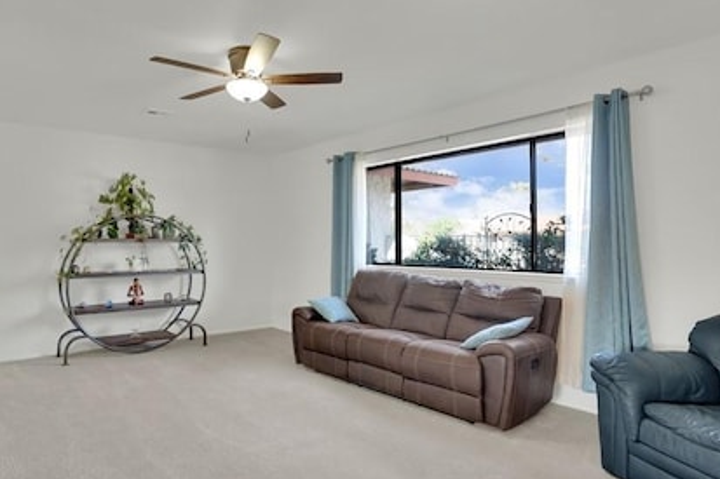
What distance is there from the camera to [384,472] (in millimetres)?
2654

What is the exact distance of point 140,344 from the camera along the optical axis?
17.1ft

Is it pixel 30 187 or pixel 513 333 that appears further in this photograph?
pixel 30 187

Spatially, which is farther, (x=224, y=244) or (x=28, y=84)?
(x=224, y=244)

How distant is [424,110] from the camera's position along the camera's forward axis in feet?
15.6

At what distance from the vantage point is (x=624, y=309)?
11.4 ft

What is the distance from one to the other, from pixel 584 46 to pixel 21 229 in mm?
5256

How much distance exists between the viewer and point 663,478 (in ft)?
8.13

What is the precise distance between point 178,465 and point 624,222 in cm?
320

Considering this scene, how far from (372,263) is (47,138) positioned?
12.3 ft

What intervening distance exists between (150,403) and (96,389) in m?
0.67

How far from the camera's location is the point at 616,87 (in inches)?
143

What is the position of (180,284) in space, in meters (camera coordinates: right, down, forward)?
(-2.29, 0.57, 5.97)

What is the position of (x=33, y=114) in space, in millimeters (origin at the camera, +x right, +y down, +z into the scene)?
(-3122, -1200, 4371)

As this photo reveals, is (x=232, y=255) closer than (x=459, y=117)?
No

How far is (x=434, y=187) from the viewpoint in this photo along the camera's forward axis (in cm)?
510

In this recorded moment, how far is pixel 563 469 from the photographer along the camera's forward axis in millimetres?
2796

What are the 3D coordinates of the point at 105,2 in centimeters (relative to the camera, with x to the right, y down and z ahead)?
(-132, -123, 241)

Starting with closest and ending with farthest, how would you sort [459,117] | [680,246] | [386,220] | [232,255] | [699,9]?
[699,9]
[680,246]
[459,117]
[386,220]
[232,255]

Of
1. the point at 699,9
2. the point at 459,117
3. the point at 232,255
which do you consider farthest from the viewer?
the point at 232,255

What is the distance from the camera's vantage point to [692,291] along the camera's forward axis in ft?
11.0

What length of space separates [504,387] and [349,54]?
7.83ft

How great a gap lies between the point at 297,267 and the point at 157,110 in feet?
9.09
